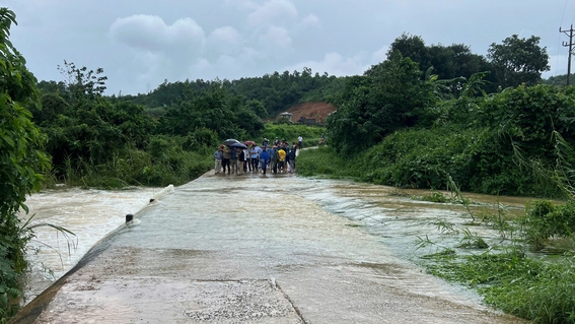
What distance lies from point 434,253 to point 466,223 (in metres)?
2.18

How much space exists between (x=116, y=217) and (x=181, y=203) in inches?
63.5

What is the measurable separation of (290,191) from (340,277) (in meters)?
10.4

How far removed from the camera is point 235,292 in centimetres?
518

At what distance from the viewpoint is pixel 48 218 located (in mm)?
11724

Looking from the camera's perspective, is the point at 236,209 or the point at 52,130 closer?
the point at 236,209

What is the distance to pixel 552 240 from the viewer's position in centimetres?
683

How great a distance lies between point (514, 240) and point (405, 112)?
55.8 ft

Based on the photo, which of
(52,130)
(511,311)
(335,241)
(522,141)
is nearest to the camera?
(511,311)

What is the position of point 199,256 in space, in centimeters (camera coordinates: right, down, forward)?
(-122, 131, 686)

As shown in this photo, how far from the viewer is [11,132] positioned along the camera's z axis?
5.11 metres

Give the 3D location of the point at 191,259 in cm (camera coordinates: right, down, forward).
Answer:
(-130, 131, 667)

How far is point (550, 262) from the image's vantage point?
5.45m

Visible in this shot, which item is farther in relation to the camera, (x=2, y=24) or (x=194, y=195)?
(x=194, y=195)

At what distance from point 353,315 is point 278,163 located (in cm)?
1966

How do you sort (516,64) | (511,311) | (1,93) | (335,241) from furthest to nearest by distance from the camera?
1. (516,64)
2. (335,241)
3. (1,93)
4. (511,311)

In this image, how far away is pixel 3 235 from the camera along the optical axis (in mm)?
6652

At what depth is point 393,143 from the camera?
66.9 feet

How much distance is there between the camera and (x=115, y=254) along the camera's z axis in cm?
693

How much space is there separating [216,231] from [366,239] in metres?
2.69

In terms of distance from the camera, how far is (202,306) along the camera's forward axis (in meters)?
4.75

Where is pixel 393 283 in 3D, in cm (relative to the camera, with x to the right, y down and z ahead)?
(121, 138, 556)

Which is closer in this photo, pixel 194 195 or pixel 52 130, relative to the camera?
pixel 194 195
